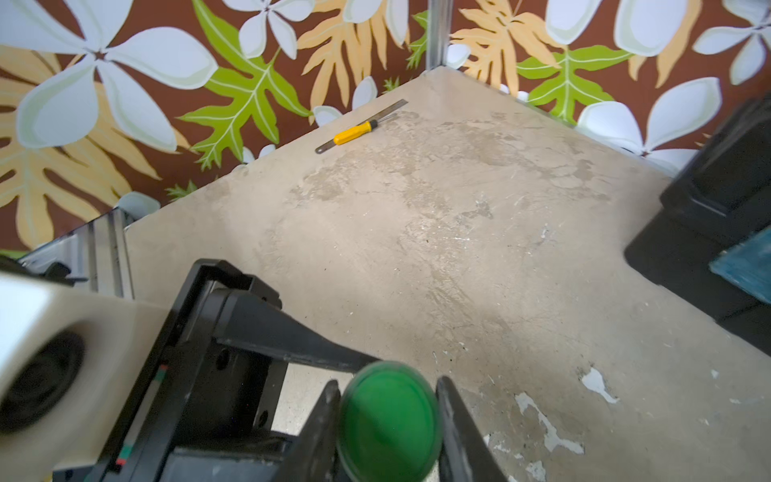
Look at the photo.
**Question:** Depth reading at the green lid located at 390,421 in metres? No need to be exact. Just the number.
**Answer:** 0.08

